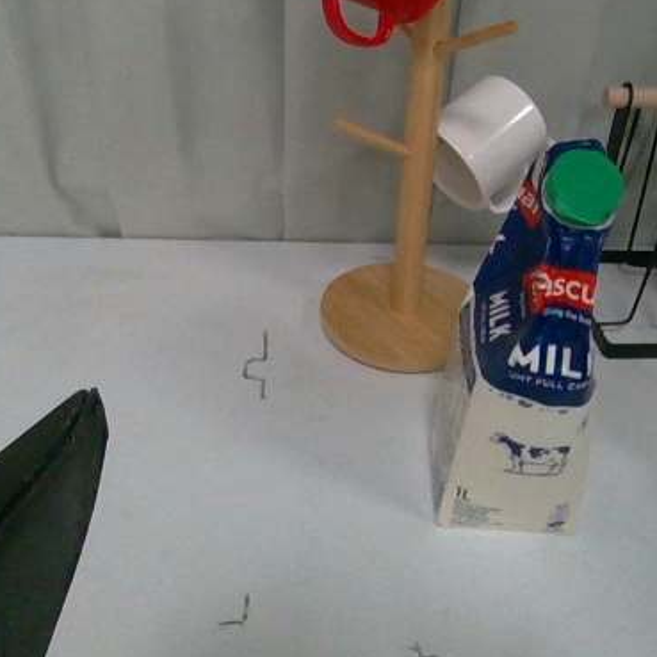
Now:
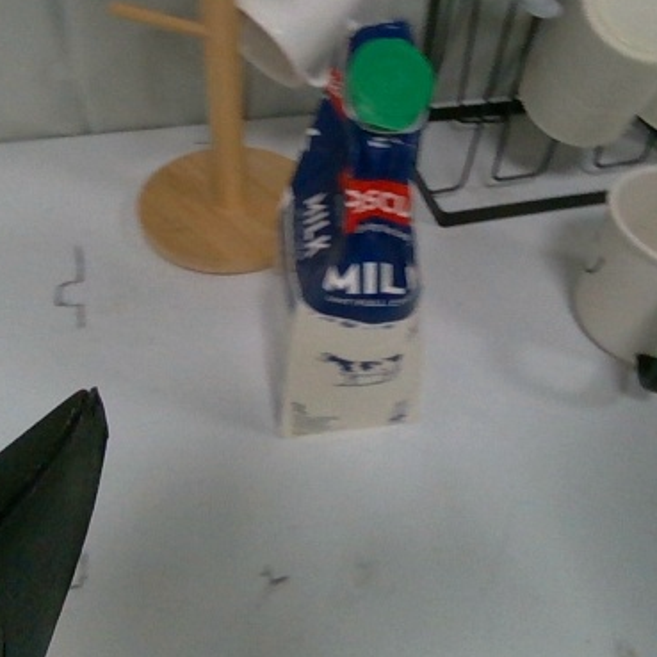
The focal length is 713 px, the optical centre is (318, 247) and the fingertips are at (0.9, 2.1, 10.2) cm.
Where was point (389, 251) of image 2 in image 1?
[571, 337]
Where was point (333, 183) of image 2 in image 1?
[516, 281]
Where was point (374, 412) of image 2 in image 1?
[535, 510]
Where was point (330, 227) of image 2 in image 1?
[511, 317]
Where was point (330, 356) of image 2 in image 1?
[501, 437]
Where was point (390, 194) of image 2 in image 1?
[577, 283]
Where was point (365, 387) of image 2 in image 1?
[531, 477]
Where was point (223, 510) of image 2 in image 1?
[378, 580]
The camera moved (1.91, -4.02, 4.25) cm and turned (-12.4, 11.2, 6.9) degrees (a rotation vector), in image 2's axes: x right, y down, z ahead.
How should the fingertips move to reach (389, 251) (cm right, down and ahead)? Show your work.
In image 1: (571, 337)
Lens distortion: small
Corrected for the turn = (571, 337) rotated by (12.4, -11.2, -6.9) degrees = (422, 160)
Shift in y = 160 - 251 = -91 px
Pixels from centre = 160 - 247 = -87 px
Depth = (focal length · move down - pixels from centre · move ahead) / shift = (713 · (-4.02) - (-87) · 4.25) / (-91) = (-2866.26 - (-369.75)) / (-91) = -2496.51 / (-91) = 27.4 cm
Right of the camera = (x - centre x) · depth / focal length = (389 - 318) · 27.4 / 713 = 2.7 cm
Down from the camera = (y - centre y) · depth / focal length = (251 - 247) · 27.4 / 713 = 0.2 cm
Offset = (right, down, depth) - fingertips = (2.7, 0.2, 27.4) - (0.9, 2.1, 10.2) = (1.8, -1.9, 17.2) cm
Is that point where the fingertips would close? no
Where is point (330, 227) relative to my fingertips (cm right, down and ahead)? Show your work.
In image 1: (511, 317)
Lens distortion: small
Corrected for the turn = (511, 317) rotated by (12.4, -11.2, -6.9) degrees = (365, 147)
Shift in y = 147 - 227 = -80 px
Pixels from centre = 147 - 247 = -100 px
Depth = (focal length · move down - pixels from centre · move ahead) / shift = (713 · (-4.02) - (-100) · 4.25) / (-80) = (-2866.26 - (-425)) / (-80) = -2441.26 / (-80) = 30.5 cm
Right of the camera = (x - centre x) · depth / focal length = (330 - 318) · 30.5 / 713 = 0.5 cm
Down from the camera = (y - centre y) · depth / focal length = (227 - 247) · 30.5 / 713 = -0.9 cm
Offset = (right, down, depth) - fingertips = (0.5, -0.9, 30.5) - (0.9, 2.1, 10.2) = (-0.4, -3.0, 20.3) cm
Is that point where the fingertips would close? no
